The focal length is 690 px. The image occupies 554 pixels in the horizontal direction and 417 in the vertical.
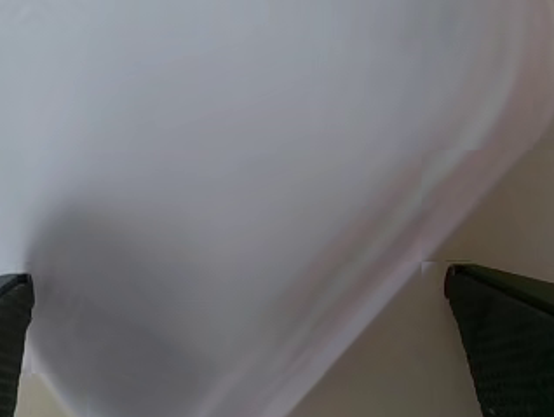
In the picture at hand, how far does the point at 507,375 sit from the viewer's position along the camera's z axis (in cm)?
8.7

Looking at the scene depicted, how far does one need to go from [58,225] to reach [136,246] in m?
0.02

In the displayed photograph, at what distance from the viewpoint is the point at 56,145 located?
10.5cm

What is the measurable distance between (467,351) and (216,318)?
3.3 centimetres

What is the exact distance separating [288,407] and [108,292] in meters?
0.03

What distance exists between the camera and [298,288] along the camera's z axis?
0.293 feet

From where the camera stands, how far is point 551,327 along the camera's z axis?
0.257ft

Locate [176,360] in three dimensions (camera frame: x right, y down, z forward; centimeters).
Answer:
(-1.4, 2.1, 9.4)

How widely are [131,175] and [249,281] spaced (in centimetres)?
2.3

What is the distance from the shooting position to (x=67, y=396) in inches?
4.06

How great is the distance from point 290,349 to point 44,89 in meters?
0.06

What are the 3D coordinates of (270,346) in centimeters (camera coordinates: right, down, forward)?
(-0.1, 1.8, 9.2)

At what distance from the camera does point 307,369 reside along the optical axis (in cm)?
9.4

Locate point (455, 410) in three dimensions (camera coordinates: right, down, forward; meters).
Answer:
(0.023, 0.027, 0.093)

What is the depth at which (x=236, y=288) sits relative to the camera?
9.0 centimetres

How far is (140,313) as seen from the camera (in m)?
0.10

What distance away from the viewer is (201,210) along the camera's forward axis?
0.09 meters

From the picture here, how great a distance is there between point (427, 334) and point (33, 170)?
65mm
